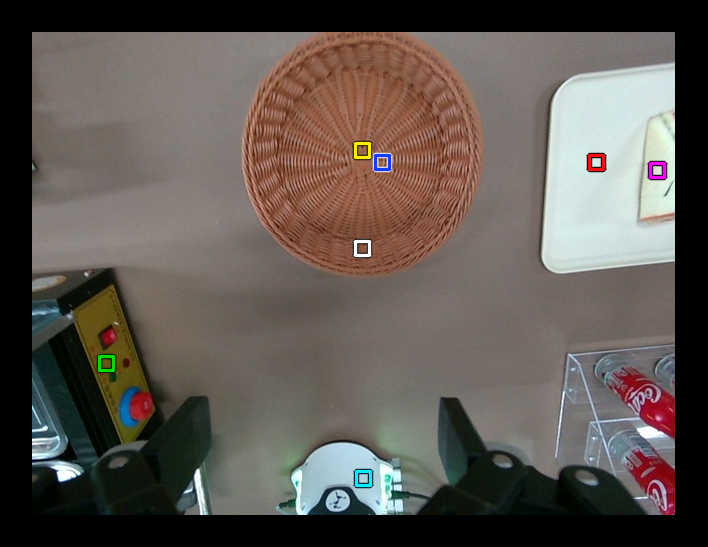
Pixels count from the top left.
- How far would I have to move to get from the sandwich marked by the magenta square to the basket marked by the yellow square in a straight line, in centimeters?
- Taking depth into account, the sandwich marked by the magenta square and the basket marked by the yellow square are 40.3 centimetres apart.
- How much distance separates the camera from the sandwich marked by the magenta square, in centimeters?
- The distance from the camera to the sandwich marked by the magenta square comes out to 52.7 centimetres.
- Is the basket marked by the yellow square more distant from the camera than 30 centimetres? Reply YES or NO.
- YES
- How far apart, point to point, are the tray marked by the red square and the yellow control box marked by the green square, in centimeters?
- In the real scene, the tray marked by the red square and the yellow control box marked by the green square are separated by 73.1 centimetres, point to point.
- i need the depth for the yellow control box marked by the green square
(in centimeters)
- The yellow control box marked by the green square sits 54.2 centimetres from the camera.
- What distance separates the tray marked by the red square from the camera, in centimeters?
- The z-distance from the camera to the tray marked by the red square is 52.8 centimetres.
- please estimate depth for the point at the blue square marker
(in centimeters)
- Measured from the camera, the point at the blue square marker is 51.5 centimetres away.
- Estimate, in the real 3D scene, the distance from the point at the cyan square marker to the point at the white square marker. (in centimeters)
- A string stretched from the point at the cyan square marker to the point at the white square marker would measure 38.3 centimetres.
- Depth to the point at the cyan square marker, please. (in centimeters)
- The range from the camera to the point at the cyan square marker is 64.2 centimetres.
